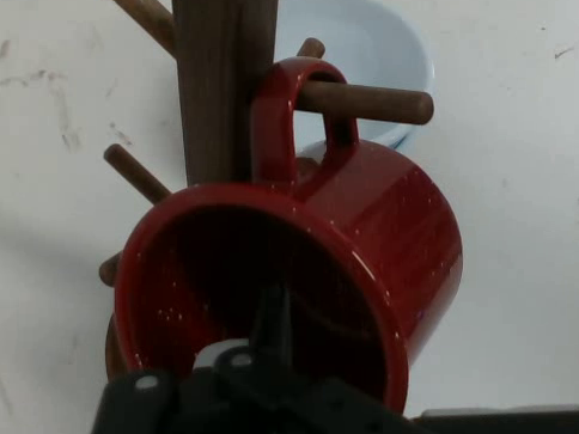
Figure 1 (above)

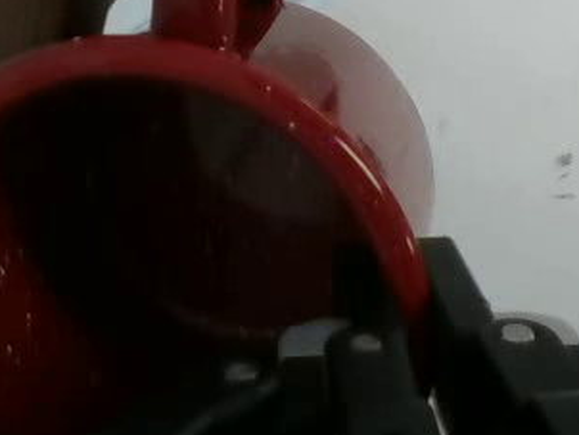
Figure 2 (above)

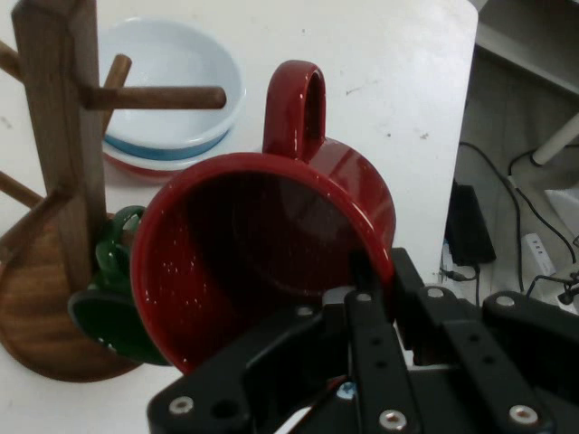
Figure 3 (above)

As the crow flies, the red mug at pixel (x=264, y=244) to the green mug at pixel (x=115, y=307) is 143 mm.
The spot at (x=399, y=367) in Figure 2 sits 142 mm from the camera.
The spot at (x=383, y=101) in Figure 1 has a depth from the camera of 204 mm.
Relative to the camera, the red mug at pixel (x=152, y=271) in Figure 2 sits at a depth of 253 mm.
